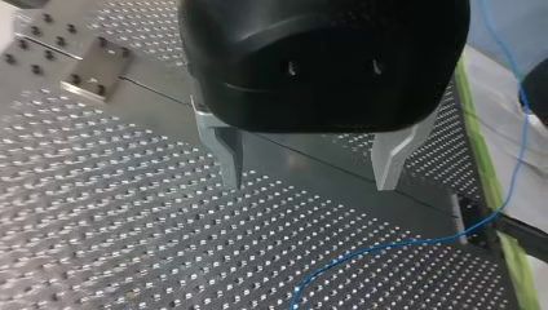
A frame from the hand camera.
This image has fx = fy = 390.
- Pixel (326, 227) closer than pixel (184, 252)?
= No.
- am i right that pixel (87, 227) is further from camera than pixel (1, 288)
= Yes.
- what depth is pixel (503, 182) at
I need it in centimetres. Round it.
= 81
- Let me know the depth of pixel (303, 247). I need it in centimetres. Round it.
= 49
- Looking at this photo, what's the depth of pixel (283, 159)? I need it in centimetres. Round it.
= 56
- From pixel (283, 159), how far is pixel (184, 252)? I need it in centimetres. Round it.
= 21
